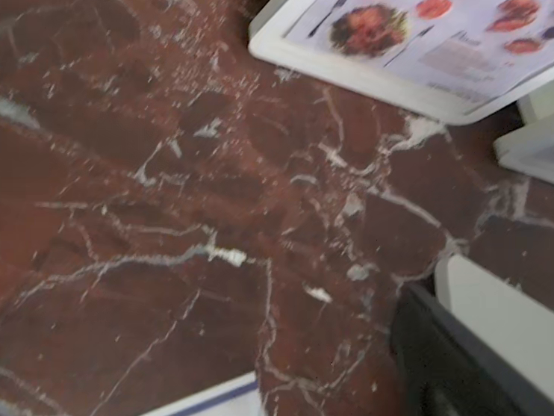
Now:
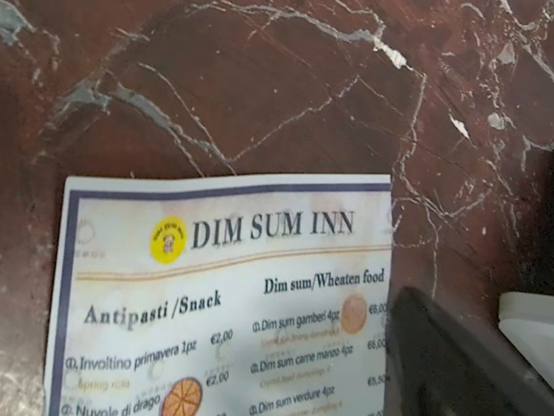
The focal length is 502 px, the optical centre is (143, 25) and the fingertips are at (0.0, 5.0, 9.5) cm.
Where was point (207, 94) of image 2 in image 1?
[49, 369]
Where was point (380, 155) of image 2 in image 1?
[239, 356]
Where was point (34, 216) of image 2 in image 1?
out of view
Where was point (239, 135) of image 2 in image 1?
[88, 395]
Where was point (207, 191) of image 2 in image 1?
out of view
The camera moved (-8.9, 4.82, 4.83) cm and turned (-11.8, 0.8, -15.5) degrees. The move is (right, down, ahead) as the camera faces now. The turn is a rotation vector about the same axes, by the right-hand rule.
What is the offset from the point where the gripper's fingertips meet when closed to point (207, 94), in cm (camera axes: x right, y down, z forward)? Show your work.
Same point in image 1: (49, 369)
Lens distortion: small
Without the rotation = (49, 369) rotated by (11.8, -0.8, 15.5) degrees = (-15, 203)
Parallax in x = -15 - 207 = -222 px
Pixels from centre = -15 - 143 = -158 px
Depth = (focal length * move right - pixels from centre * move ahead) / parallax = (502 * (-8.9) - (-158) * 4.83) / (-222) = (-4467.8 - (-763.14)) / (-222) = -3704.66 / (-222) = 16.7 cm
Right of the camera: about 2.1 cm
Down from the camera: about 2.1 cm
From the fingertips = (right, down, depth) - fingertips = (2.1, 2.1, 16.7) - (0.0, 5.0, 9.5) = (2.1, -2.9, 7.2) cm
Between the fingers? no
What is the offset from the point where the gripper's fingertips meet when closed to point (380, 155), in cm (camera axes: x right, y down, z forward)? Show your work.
Same point in image 1: (239, 356)
Lens distortion: small
Without the rotation = (239, 356) rotated by (11.8, -0.8, 15.5) degrees = (153, 235)
Parallax in x = 153 - 380 = -227 px
Pixels from centre = 153 - 143 = 10 px
Depth = (focal length * move right - pixels from centre * move ahead) / parallax = (502 * (-8.9) - 10 * 4.83) / (-227) = (-4467.8 - 48.3) / (-227) = -4516.1 / (-227) = 19.9 cm
Right of the camera: about 9.4 cm
Down from the camera: about 4.8 cm
From the fingertips = (right, down, depth) - fingertips = (9.4, 4.8, 19.9) - (0.0, 5.0, 9.5) = (9.4, -0.2, 10.4) cm
Between the fingers? no
